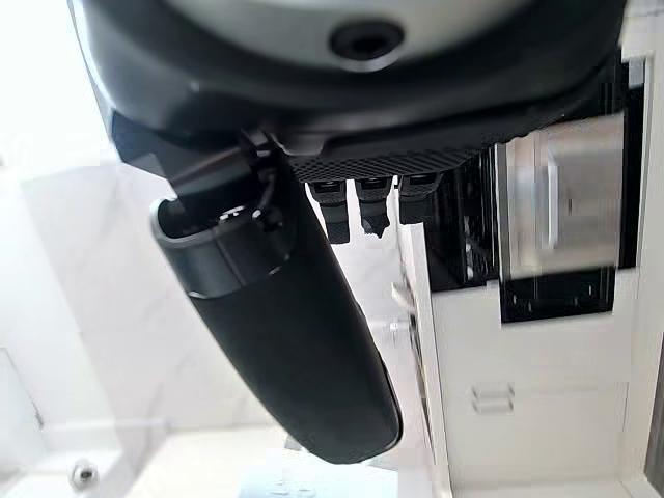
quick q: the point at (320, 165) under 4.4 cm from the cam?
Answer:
nope
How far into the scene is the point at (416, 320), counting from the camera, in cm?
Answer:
101.9 cm
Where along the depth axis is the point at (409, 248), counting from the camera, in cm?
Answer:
95.0 cm
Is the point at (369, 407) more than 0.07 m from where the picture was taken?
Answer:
yep
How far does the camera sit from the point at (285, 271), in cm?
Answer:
6.6 cm
